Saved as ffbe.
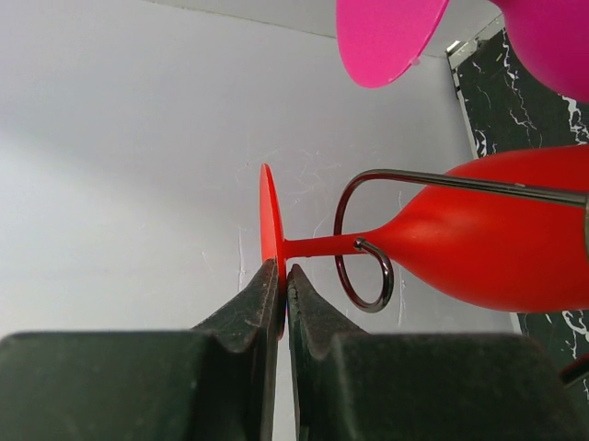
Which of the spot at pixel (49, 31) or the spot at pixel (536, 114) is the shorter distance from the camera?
The spot at pixel (49, 31).
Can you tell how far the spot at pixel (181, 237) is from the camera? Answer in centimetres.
~34.9 cm.
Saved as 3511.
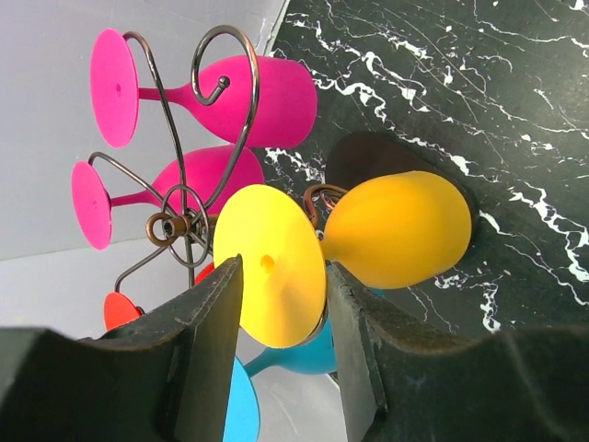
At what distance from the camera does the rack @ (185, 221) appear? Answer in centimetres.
~23.7 cm.
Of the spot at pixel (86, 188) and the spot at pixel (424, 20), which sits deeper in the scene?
The spot at pixel (424, 20).
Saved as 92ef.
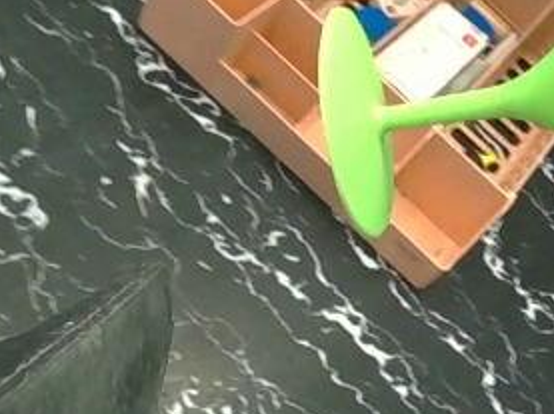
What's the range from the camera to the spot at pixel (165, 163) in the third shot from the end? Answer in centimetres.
~36.0 cm.
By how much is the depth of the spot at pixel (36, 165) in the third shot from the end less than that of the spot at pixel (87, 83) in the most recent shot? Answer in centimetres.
31.3 cm.
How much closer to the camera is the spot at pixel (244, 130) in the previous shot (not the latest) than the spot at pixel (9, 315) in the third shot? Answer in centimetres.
35.5 cm.
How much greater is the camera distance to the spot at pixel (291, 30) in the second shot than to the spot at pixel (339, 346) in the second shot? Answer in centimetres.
~44.2 cm.
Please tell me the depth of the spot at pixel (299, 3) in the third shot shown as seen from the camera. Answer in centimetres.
~62.1 cm.
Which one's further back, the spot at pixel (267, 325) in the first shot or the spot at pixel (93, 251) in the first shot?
The spot at pixel (93, 251) in the first shot.
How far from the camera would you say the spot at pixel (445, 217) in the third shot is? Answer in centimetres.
~66.1 cm.
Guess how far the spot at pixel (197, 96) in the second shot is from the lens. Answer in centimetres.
~19.1 cm.
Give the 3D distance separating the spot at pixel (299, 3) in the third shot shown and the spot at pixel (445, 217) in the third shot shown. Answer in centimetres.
~21.5 cm.
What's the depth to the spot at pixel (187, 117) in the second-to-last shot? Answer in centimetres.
~60.9 cm.
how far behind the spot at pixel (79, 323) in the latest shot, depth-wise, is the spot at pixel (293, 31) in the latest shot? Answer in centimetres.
~52.8 cm.
